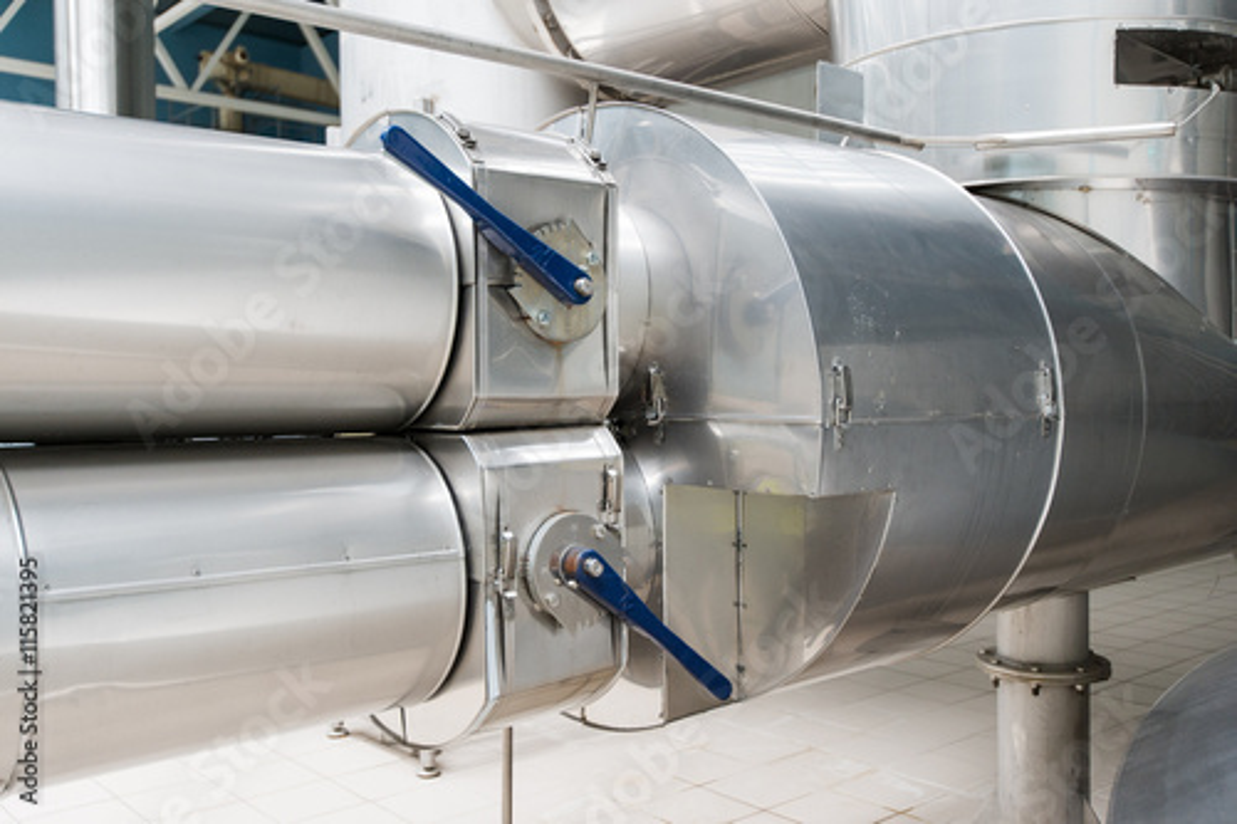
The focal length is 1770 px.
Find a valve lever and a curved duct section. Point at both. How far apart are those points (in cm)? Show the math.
Valve lever: pixel (493, 223), depth ~ 195.6 cm
Curved duct section: pixel (822, 399), depth ~ 216.0 cm
Difference across the image ~ 43.3 cm
Depth difference = 216.0 - 195.6 = 20.4 cm
Straight-line distance = sqrt(difference across the image**2 + depth difference**2) = sqrt(43.3**2 + 20.4**2) = 47.9 cm
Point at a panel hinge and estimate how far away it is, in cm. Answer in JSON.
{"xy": [839, 399], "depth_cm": 217.9}
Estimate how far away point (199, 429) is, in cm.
189.2
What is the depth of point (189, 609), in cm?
180.3
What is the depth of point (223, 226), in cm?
182.7
